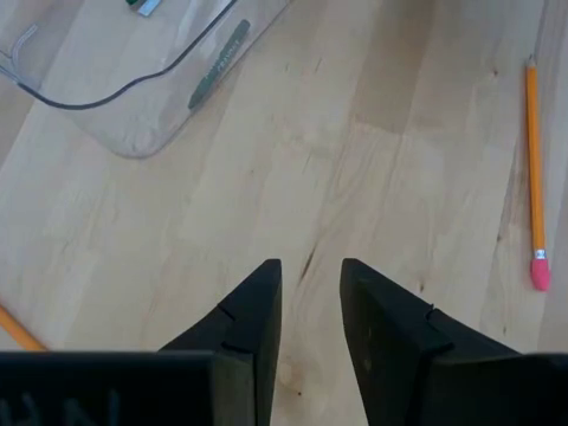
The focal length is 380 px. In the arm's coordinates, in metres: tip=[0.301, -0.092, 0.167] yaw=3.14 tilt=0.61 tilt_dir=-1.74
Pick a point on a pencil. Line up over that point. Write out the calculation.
Pencil: at (539, 265)
Going straight down, the gripper lands at: (263, 304)
Offset right in the picture ≈ 0.210 m
Offset up in the picture ≈ 0.028 m
Picture right, in the arm's axes = (cos(yaw), sin(yaw)) = (cos(3.14), sin(3.14)) = (-1.000, 0.002)
Picture up, in the arm's axes = (-sin(yaw), cos(yaw)) = (-0.002, -1.000)
Move = offset right × picture right + offset up × picture up = 0.210 × (-1.000, 0.002) + 0.028 × (-0.002, -1.000) = (-0.210, -0.028) m
Target = tip + move = (0.301, -0.092) + (-0.210, -0.028) = (0.091, -0.120) m
Length of the move = √((-0.210)² + (-0.028)²) = 0.212 m
Lined up before the move (within 0.02 m)? 0.212 ≥ 0.02, so no
